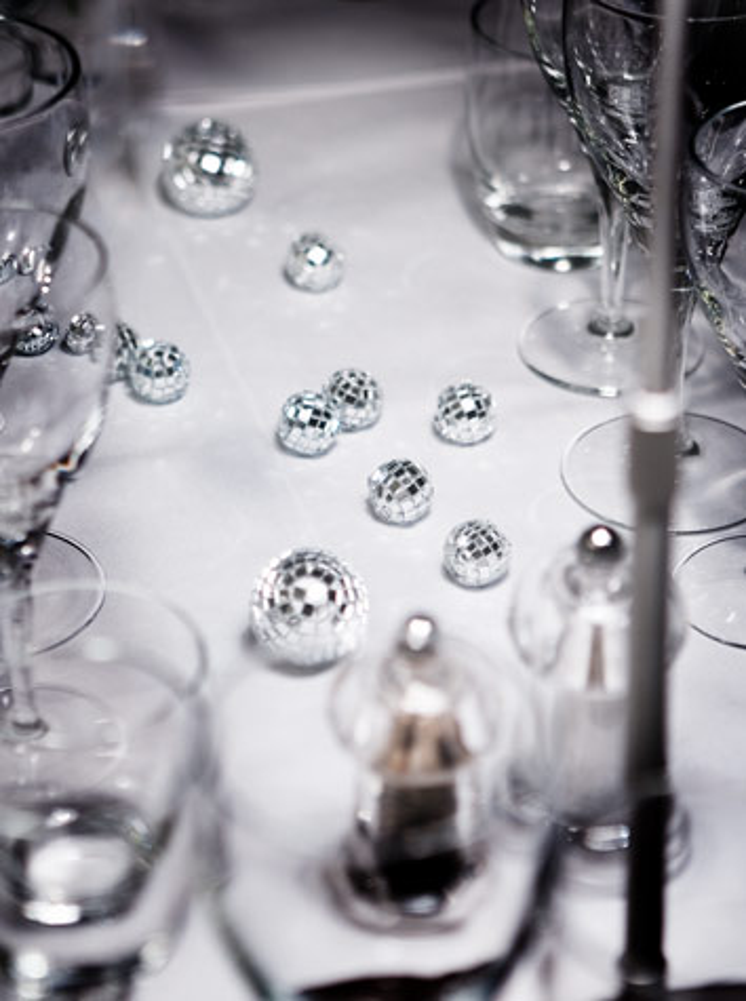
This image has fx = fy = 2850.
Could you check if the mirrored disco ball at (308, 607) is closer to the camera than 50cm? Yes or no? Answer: no
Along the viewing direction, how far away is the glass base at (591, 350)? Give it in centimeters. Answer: 120.6cm
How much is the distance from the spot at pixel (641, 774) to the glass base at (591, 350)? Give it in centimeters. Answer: 44.6cm
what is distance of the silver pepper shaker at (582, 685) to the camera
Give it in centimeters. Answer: 80.6cm
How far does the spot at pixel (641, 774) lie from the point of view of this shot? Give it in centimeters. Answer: 78.2cm
